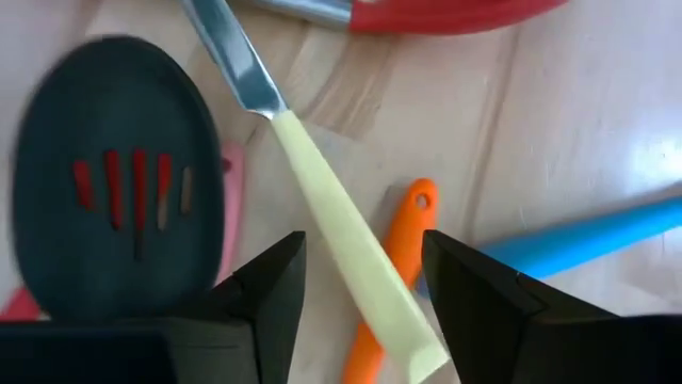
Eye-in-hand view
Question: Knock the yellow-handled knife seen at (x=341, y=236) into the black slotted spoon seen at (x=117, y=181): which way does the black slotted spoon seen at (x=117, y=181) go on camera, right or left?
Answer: left

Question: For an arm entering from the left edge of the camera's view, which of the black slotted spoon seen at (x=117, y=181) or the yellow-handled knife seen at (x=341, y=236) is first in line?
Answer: the black slotted spoon

